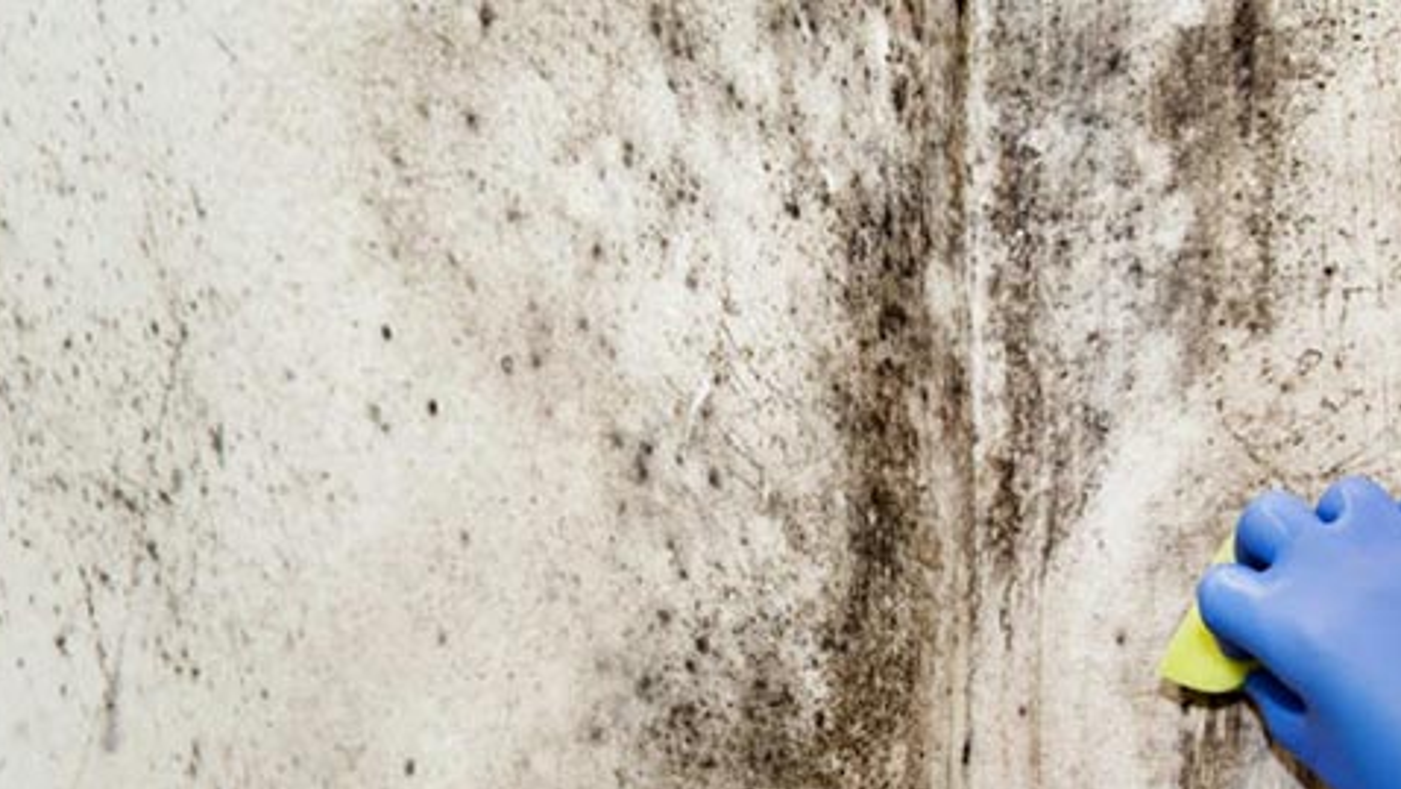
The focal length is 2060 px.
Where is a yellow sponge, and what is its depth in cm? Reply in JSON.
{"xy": [1203, 649], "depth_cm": 70.6}
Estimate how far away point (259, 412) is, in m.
0.525
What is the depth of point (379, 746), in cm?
55.4
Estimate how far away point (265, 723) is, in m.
0.530
